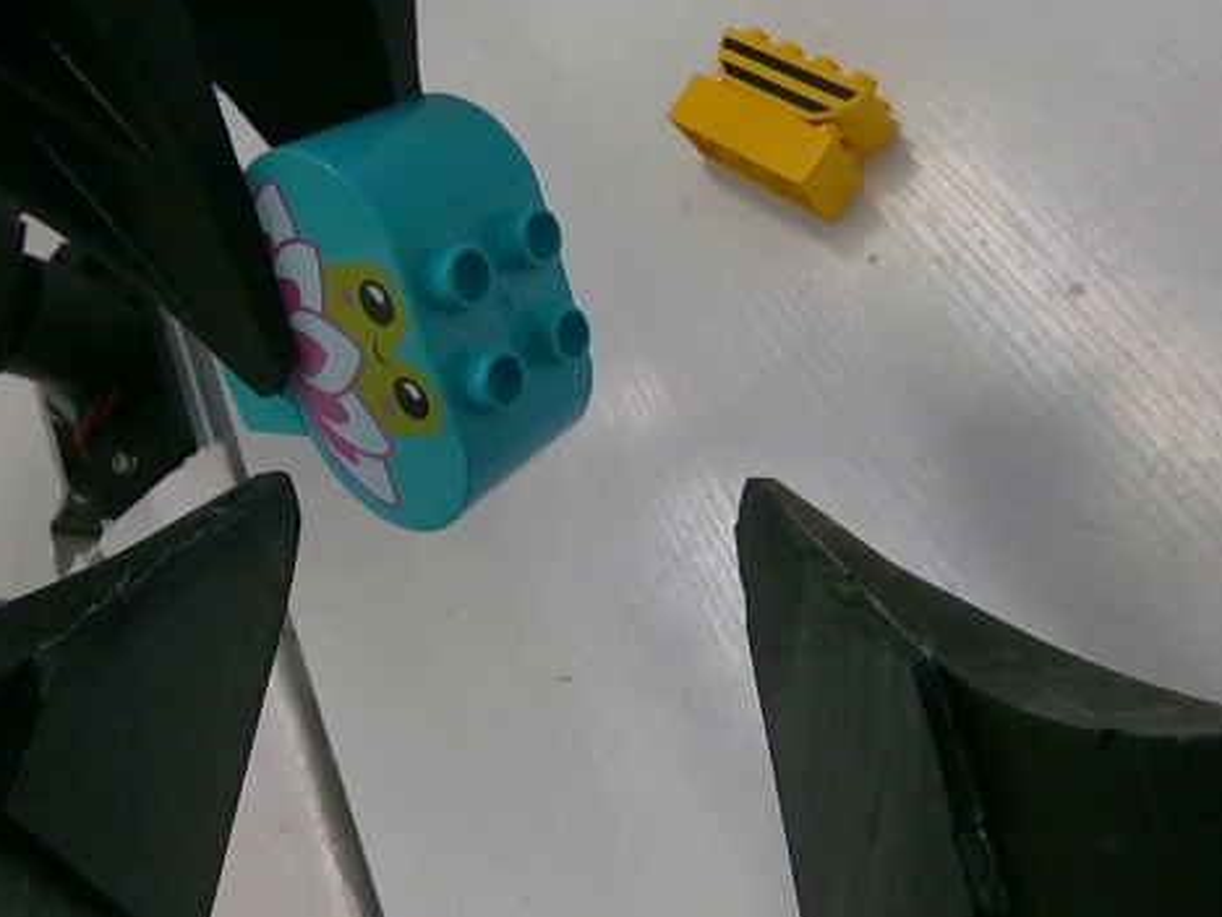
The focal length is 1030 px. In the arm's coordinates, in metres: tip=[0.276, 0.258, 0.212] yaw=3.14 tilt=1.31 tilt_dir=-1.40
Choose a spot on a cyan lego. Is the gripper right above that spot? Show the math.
Cyan lego: pixel (439, 327)
Where the gripper would land: (895, 642)
Error right in the picture ≈ 0.000 m
Error up in the picture ≈ 0.020 m
Picture right, in the arm's axes = (cos(yaw), sin(yaw)) = (cos(3.14), sin(3.14)) = (-1.000, 0.002)
Picture up, in the arm's axes = (-sin(yaw), cos(yaw)) = (-0.002, -1.000)
Move = error right × picture right + error up × picture up = 0.000 × (-1.000, 0.002) + 0.020 × (-0.002, -1.000) = (0.000, -0.020) m
New position = tip + move = (0.276, 0.258) + (0.000, -0.020) = (0.276, 0.238) m
Distance to move = √(0.000² + (-0.020)²) = 0.02000 m
Lined up (within 0.02 m)? 0.02000 ≥ 0.02, so no
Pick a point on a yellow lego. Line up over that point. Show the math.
Yellow lego: pixel (795, 124)
Where the gripper would land: (895, 642)
Error right in the picture ≈ -0.003 m
Error up in the picture ≈ 0.162 m
Picture right, in the arm's axes = (cos(yaw), sin(yaw)) = (cos(3.14), sin(3.14)) = (-1.000, 0.002)
Picture up, in the arm's axes = (-sin(yaw), cos(yaw)) = (-0.002, -1.000)
Move = error right × picture right + error up × picture up = -0.003 × (-1.000, 0.002) + 0.162 × (-0.002, -1.000) = (0.003, -0.162) m
New position = tip + move = (0.276, 0.258) + (0.003, -0.162) = (0.279, 0.096) m
Distance to move = √(0.003² + (-0.162)²) = 0.162 m
Lined up to begin with (within 0.02 m)? 0.162 ≥ 0.02, so no
